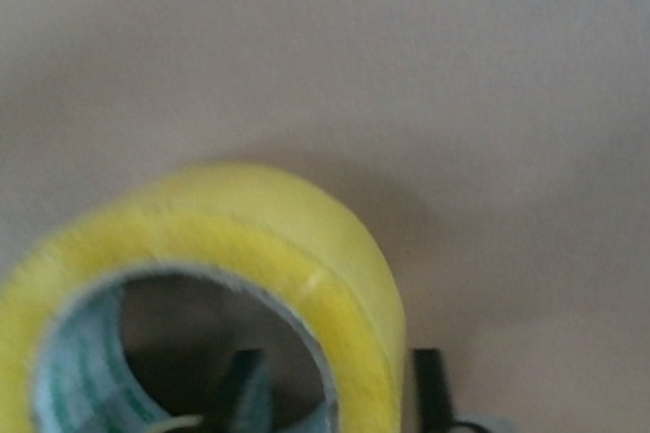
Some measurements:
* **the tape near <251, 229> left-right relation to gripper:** Left
